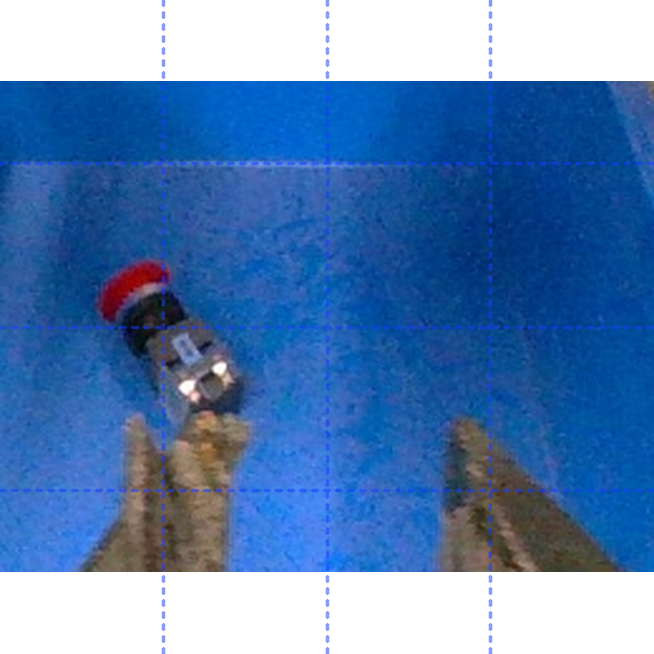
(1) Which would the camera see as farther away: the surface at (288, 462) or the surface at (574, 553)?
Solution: The surface at (288, 462).
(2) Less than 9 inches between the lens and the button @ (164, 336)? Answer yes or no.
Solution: No.
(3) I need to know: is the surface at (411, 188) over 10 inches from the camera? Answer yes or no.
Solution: Yes.
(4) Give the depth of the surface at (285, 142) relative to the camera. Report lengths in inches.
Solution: Approx. 23.3 inches.
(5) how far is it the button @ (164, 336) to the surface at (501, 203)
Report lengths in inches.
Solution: Approx. 8.4 inches.
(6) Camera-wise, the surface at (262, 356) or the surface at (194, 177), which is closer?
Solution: The surface at (262, 356).
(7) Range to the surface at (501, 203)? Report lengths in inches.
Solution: Approx. 22.7 inches.
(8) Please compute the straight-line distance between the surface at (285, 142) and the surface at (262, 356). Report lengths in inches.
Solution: Approx. 5.8 inches.
